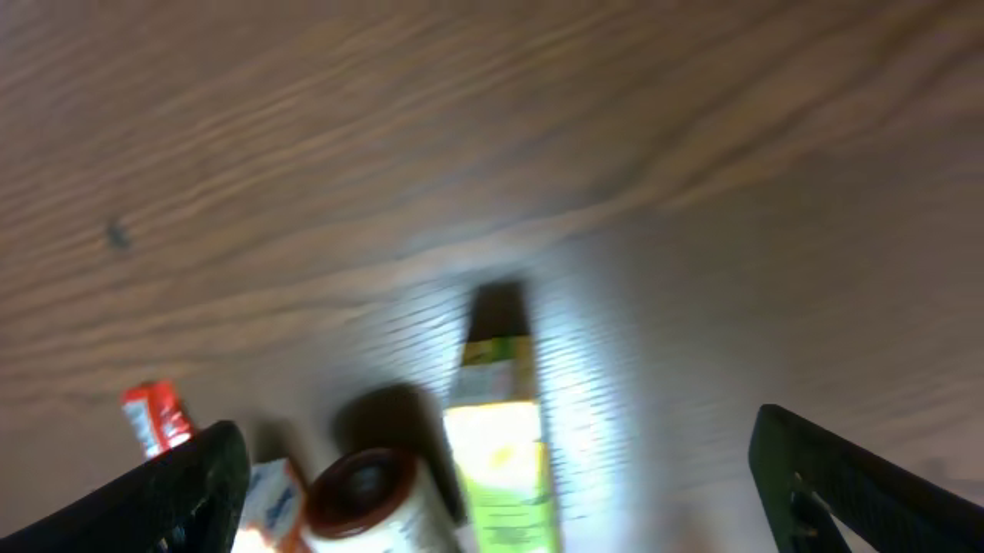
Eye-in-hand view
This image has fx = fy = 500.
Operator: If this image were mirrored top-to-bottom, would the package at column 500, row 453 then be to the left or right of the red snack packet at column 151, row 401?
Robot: Right
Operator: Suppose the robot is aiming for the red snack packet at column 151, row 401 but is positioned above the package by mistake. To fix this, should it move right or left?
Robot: Left
